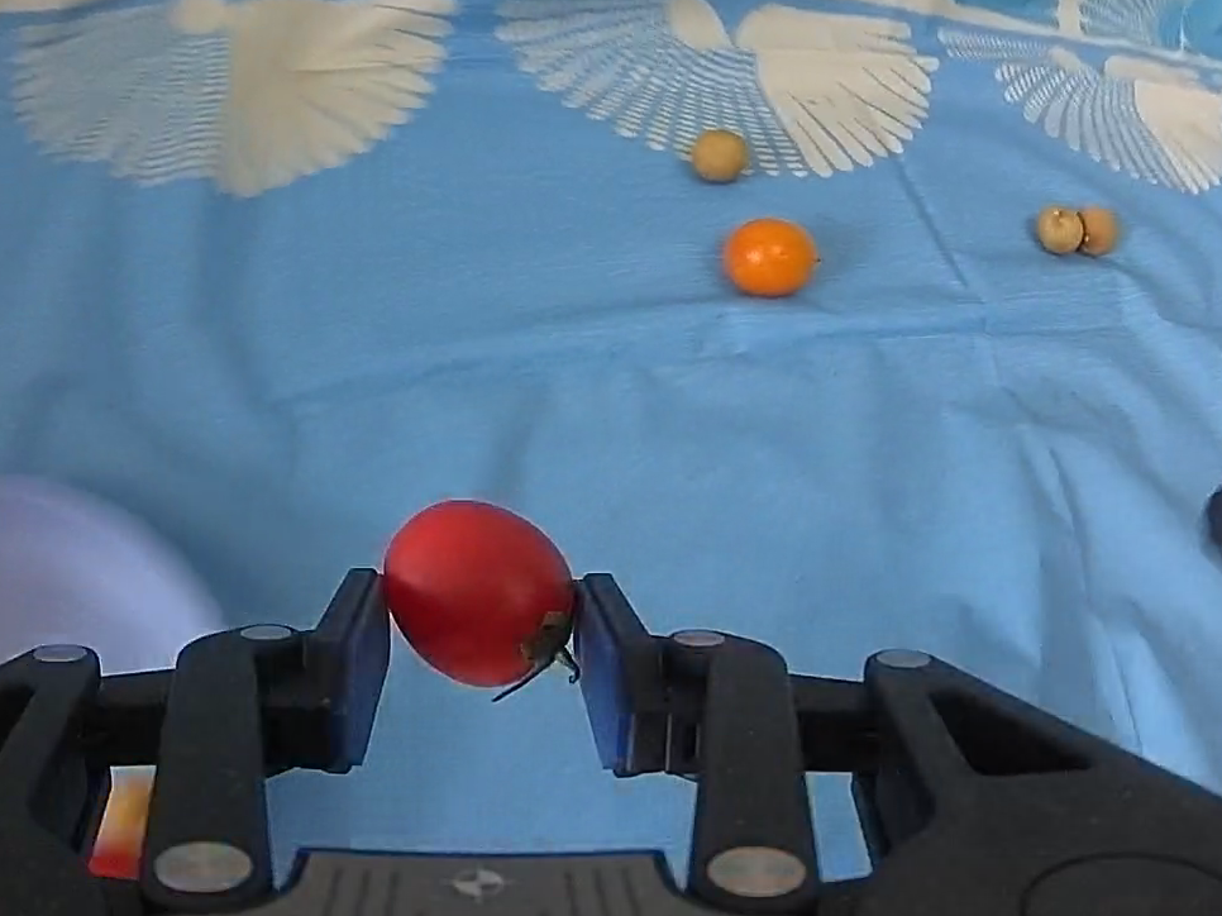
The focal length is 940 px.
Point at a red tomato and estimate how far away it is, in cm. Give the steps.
Pixel: (481, 591)
Edges: (408, 521), (546, 660)
Span in the image = √((546 - 408)² + (660 - 521)²) = 196 px
Actual span ≈ 2.9 cm
Depth = focal length · actual span / span in the image = 940 · 2.9 / 196 = 13.9 cm
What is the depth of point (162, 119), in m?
0.430
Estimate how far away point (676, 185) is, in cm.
43.9
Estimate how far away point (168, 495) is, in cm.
33.0
